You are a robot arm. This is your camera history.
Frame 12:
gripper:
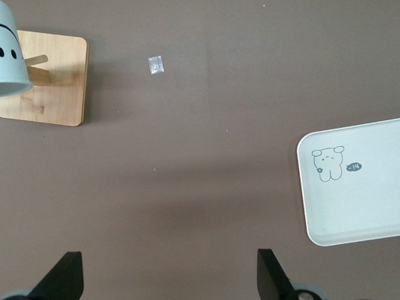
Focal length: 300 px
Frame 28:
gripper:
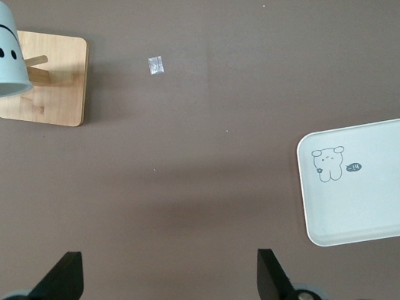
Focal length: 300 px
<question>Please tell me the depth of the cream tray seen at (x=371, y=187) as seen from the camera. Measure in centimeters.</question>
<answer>55.6 cm.</answer>
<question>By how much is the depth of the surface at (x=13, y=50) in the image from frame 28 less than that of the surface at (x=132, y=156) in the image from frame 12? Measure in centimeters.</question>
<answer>26.4 cm.</answer>
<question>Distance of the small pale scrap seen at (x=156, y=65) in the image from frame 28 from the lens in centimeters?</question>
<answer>52.7 cm.</answer>
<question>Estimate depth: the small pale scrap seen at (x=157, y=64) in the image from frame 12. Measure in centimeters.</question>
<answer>52.7 cm.</answer>
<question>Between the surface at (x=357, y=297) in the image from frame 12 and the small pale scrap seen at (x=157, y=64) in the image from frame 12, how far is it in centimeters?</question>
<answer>58.5 cm.</answer>
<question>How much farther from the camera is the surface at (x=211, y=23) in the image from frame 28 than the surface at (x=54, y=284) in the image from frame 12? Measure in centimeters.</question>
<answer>39.9 cm.</answer>
